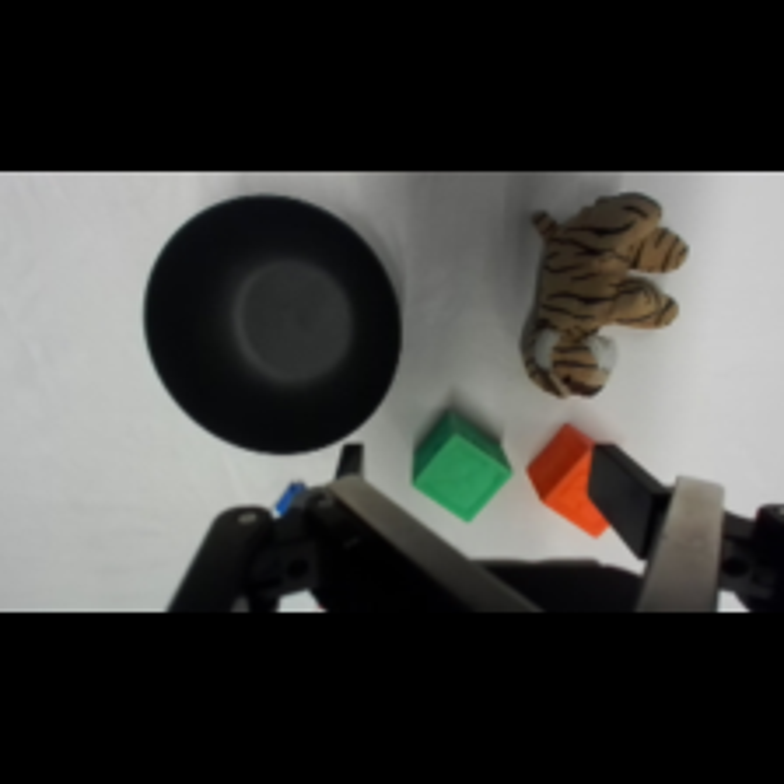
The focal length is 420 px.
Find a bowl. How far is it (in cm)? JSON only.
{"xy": [271, 320], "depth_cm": 33.7}
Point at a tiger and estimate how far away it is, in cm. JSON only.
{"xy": [596, 288], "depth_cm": 26.1}
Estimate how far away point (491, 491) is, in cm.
31.6
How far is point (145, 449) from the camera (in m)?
0.377
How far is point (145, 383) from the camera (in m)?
0.359
